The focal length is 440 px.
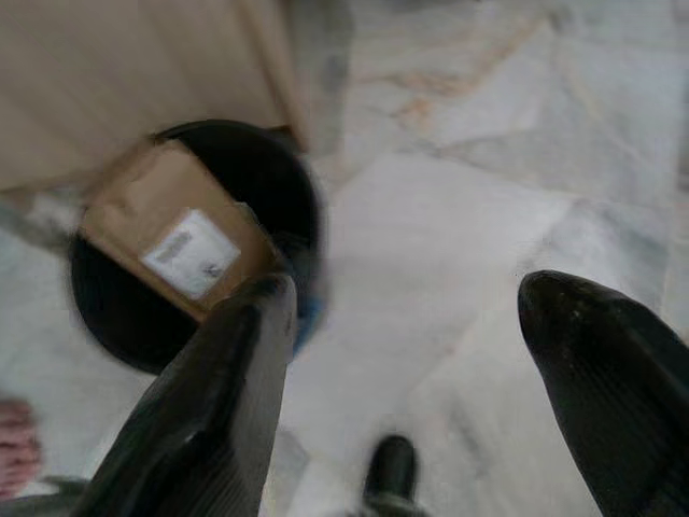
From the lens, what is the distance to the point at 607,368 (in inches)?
2.69

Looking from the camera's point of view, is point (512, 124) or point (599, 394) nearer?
point (599, 394)

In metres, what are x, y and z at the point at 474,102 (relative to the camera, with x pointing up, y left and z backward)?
(0.274, -0.242, -0.801)

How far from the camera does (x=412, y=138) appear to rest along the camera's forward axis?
793 millimetres

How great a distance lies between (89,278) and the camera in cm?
51.1

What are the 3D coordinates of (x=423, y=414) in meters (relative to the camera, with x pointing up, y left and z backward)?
(-0.245, -0.123, -0.658)

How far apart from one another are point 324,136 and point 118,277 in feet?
1.425

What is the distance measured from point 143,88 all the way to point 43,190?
1.250ft

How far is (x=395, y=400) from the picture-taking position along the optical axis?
66.6 centimetres

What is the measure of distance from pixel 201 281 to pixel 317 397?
0.250 meters

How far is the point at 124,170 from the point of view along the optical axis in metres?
0.499

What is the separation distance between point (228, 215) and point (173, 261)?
0.095m

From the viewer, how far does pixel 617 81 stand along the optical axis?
0.800 metres

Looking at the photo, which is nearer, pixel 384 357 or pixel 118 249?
pixel 118 249

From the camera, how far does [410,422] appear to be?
0.657 meters

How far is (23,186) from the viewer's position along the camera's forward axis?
2.778ft

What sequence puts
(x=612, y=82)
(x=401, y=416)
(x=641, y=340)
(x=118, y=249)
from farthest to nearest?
(x=612, y=82) → (x=401, y=416) → (x=118, y=249) → (x=641, y=340)

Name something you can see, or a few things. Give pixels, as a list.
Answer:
- bin (269,178)
